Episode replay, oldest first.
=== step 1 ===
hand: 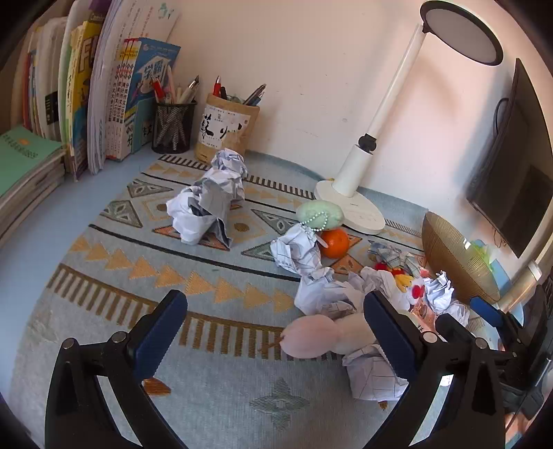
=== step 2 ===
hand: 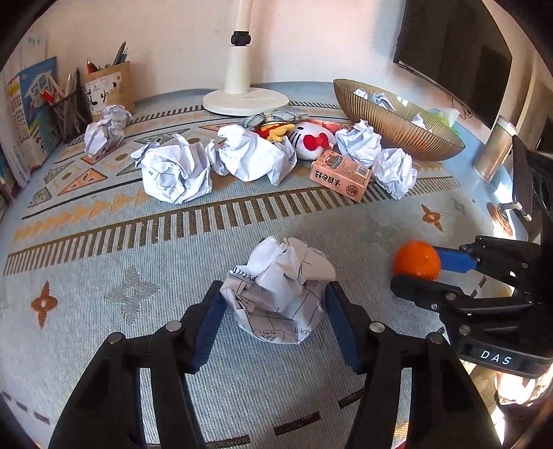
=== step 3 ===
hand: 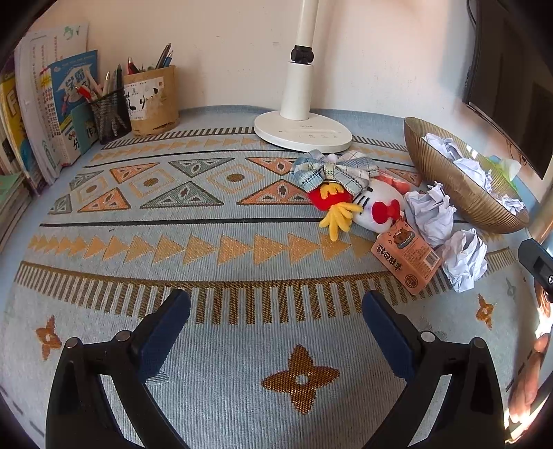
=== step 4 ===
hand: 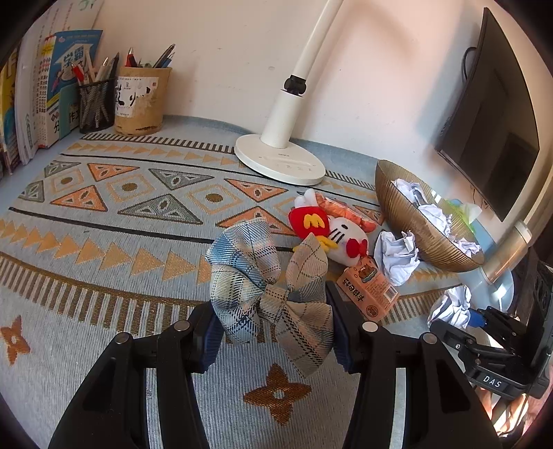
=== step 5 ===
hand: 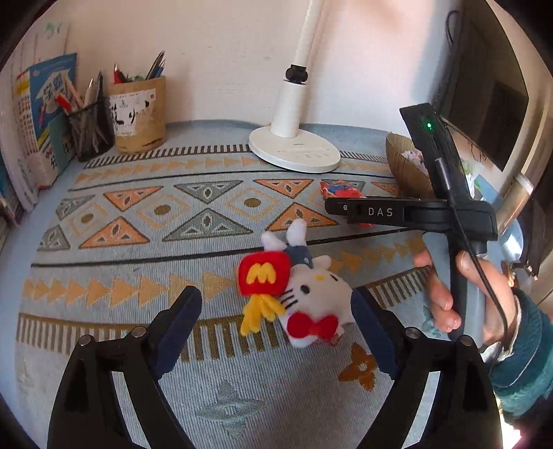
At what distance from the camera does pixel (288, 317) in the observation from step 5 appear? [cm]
In camera coordinates, pixel (288, 317) in the observation from step 5 has a depth of 12.2 cm.
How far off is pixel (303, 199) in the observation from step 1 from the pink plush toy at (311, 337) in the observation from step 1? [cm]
In the real scene, the pink plush toy at (311, 337) in the observation from step 1 and pixel (303, 199) in the observation from step 1 are separated by 27.8 cm, point to point.
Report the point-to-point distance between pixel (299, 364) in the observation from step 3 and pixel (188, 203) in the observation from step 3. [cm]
A straight line from pixel (299, 364) in the observation from step 3 to pixel (188, 203) in the observation from step 3 would be 16.4 cm long.
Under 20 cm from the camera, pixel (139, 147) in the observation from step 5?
no
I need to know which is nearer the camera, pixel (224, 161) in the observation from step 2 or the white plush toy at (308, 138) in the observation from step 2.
In the comparison between pixel (224, 161) in the observation from step 2 and the white plush toy at (308, 138) in the observation from step 2, the closer to the camera is pixel (224, 161) in the observation from step 2.
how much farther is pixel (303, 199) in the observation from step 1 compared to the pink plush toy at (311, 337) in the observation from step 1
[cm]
Pixel (303, 199) in the observation from step 1 is farther from the camera than the pink plush toy at (311, 337) in the observation from step 1 by 24.3 cm.
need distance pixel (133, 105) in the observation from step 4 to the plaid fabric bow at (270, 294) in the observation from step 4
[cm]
The estimated distance from the plaid fabric bow at (270, 294) in the observation from step 4 to pixel (133, 105) in the observation from step 4 is 34.5 cm.
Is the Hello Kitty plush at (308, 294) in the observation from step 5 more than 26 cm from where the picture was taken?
no
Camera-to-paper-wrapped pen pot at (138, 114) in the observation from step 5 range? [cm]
From where the picture was taken, the paper-wrapped pen pot at (138, 114) in the observation from step 5 is about 23.0 cm away.
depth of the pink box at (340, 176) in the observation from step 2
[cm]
The distance between the lens and the pink box at (340, 176) in the observation from step 2 is 18.7 cm.
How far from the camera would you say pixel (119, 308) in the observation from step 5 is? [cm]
Pixel (119, 308) in the observation from step 5 is at a depth of 12.4 cm.
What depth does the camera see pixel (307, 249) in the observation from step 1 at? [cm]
The range from the camera to pixel (307, 249) in the observation from step 1 is 22.5 cm.
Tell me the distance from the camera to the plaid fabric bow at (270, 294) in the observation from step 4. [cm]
In camera coordinates, the plaid fabric bow at (270, 294) in the observation from step 4 has a depth of 8.7 cm.
